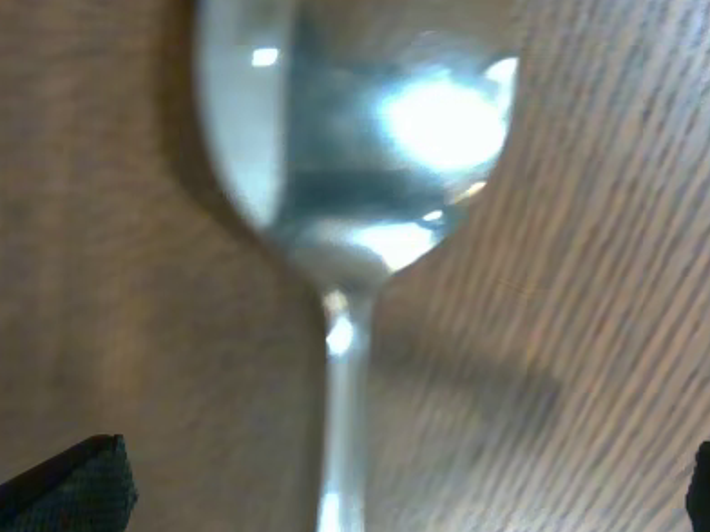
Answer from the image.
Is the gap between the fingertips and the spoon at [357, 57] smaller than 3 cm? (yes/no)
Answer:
No
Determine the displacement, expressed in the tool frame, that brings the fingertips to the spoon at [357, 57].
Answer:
0.7 cm to the left, 6.1 cm up, 1.8 cm forward
